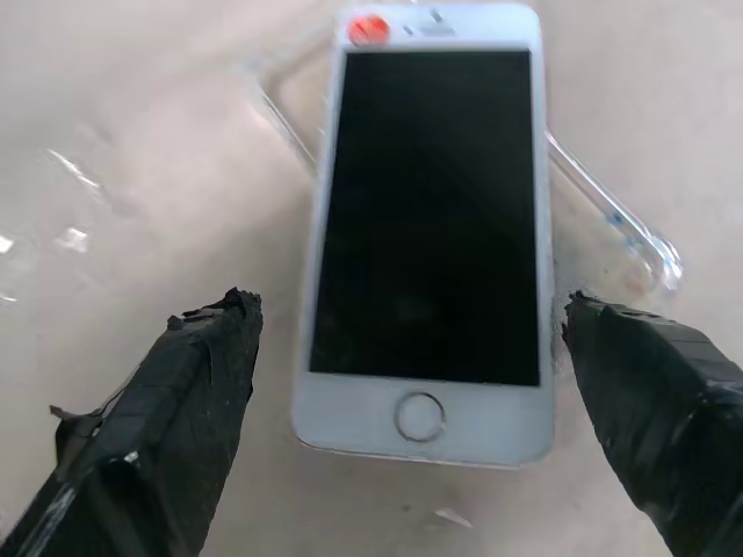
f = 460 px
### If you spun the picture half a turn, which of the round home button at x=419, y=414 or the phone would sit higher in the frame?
the round home button

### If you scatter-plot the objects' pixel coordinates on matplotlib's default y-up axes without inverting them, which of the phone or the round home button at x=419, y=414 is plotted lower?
the phone

